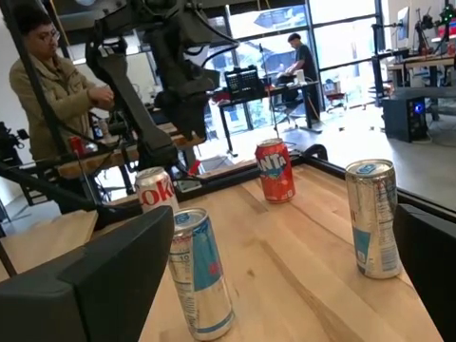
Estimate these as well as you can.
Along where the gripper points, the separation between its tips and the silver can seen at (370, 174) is 209 millimeters.
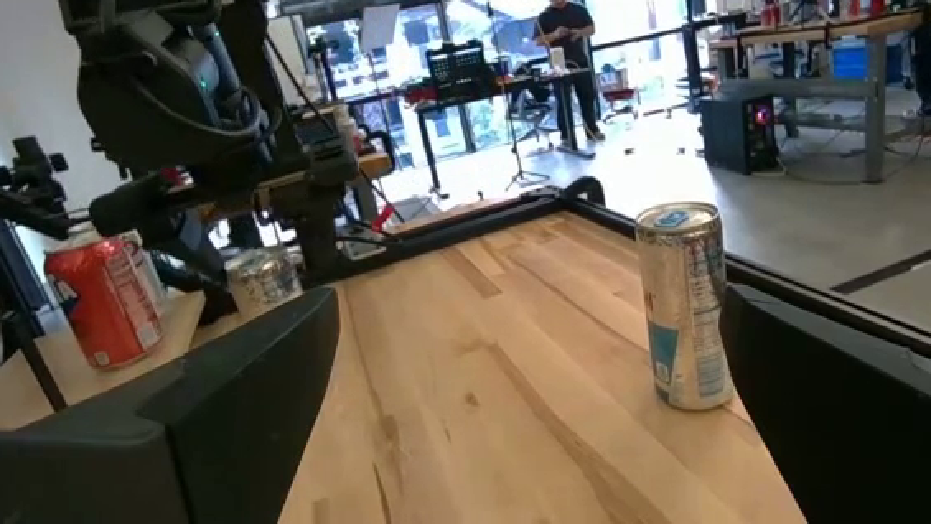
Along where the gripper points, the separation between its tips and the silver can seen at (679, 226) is 210 millimeters.
